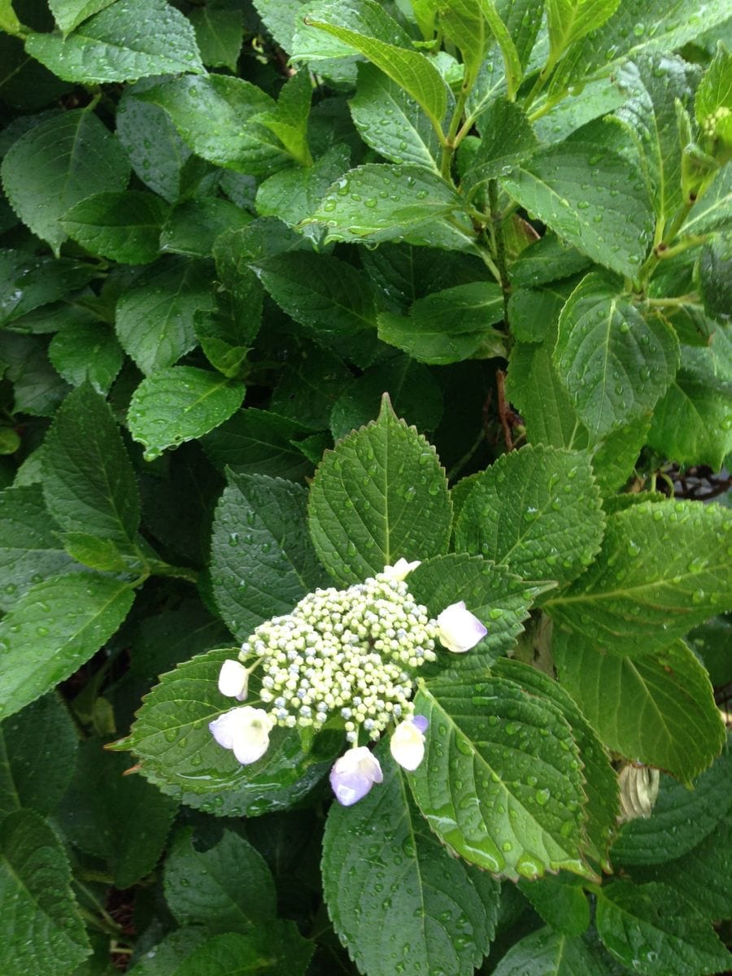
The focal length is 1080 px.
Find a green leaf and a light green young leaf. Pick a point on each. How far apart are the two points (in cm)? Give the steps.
Green leaf: at (205, 758), depth ≈ 55.8 cm
Light green young leaf: at (501, 777), depth ≈ 54.6 cm
Gap across the image ≈ 15.2 cm
Depth gap = 55.8 − 54.6 = 1.2 cm
Total distance = √(gap across the image² + depth gap²) = √(15.2² + 1.2²) = 15.2 cm
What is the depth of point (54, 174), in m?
0.787
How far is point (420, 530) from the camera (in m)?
0.613
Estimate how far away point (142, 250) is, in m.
0.781
